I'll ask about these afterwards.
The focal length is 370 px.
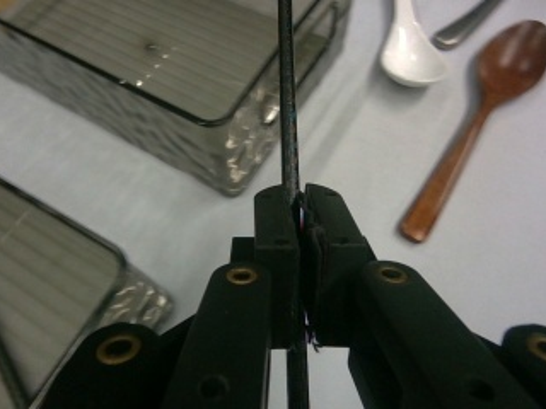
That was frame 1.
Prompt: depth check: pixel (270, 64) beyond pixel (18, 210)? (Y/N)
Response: N

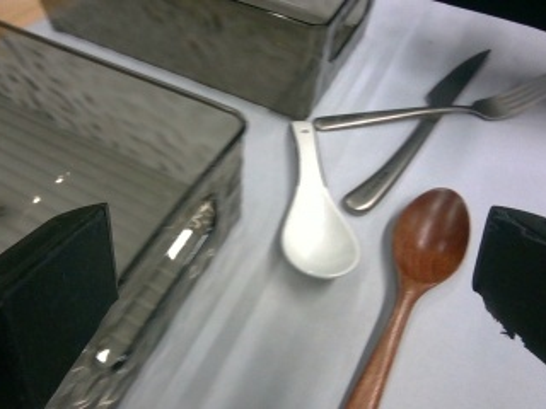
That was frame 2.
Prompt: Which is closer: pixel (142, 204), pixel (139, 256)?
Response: Pixel (139, 256)

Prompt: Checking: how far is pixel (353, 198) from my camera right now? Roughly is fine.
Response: About 0.24 meters

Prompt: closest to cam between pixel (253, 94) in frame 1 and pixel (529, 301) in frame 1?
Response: Pixel (253, 94) in frame 1

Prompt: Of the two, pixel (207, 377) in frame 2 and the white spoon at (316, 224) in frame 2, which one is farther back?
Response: The white spoon at (316, 224) in frame 2

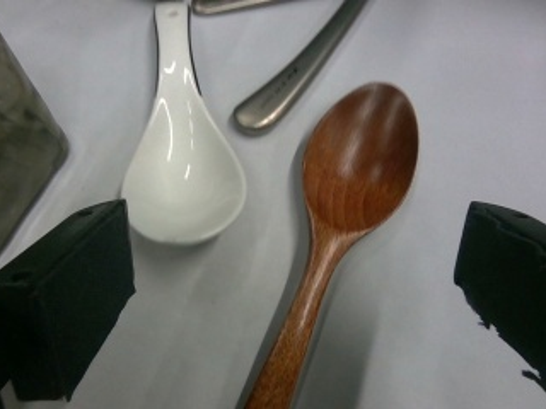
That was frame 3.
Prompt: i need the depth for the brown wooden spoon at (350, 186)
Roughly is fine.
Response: About 0.14 meters

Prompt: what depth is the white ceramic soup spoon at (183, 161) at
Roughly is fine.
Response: About 0.14 meters

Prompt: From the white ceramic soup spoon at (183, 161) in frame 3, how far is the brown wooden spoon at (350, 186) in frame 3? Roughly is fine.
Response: About 0.06 meters

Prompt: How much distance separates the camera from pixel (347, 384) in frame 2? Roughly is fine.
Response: About 0.18 meters

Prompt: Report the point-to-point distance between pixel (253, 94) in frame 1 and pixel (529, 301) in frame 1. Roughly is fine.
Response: About 0.18 meters

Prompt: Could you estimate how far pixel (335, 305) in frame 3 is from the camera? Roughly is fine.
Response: About 0.13 meters

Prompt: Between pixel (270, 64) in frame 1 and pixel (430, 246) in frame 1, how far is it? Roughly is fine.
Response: About 0.13 meters

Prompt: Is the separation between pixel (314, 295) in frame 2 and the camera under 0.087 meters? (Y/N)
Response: N

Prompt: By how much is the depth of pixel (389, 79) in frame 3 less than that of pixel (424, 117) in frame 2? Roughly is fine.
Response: 0.11 meters

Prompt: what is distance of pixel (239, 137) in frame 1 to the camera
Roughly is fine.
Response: About 0.18 meters

